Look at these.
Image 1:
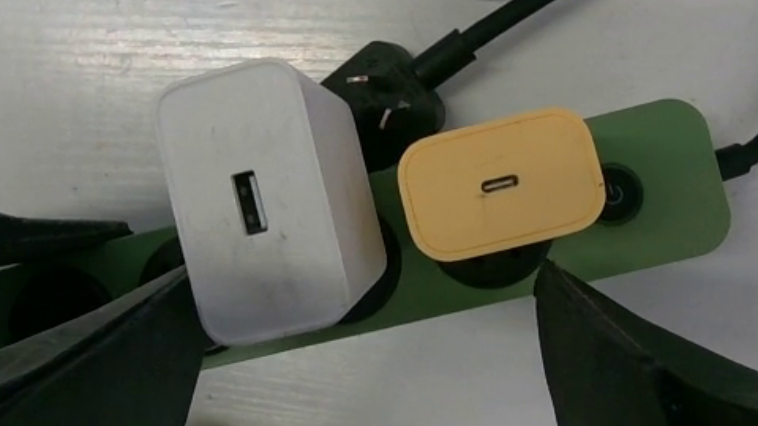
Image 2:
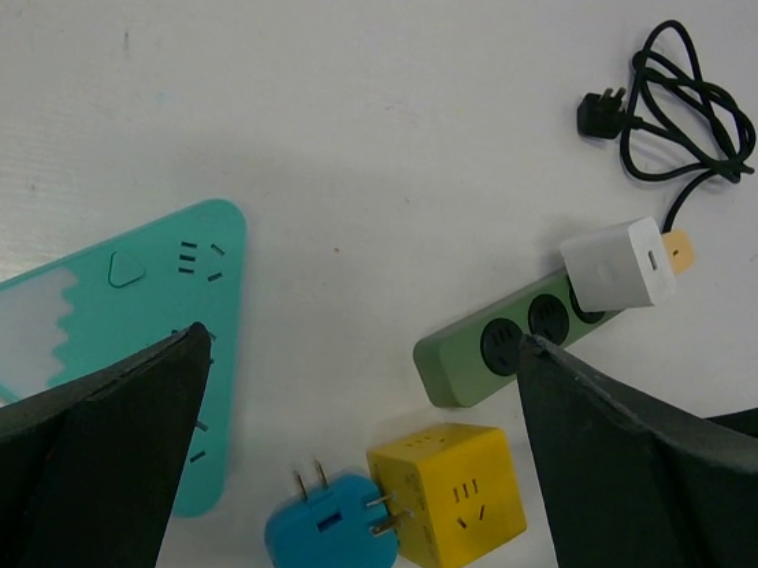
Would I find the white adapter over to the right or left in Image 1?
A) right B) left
B
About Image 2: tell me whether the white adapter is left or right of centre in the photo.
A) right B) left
A
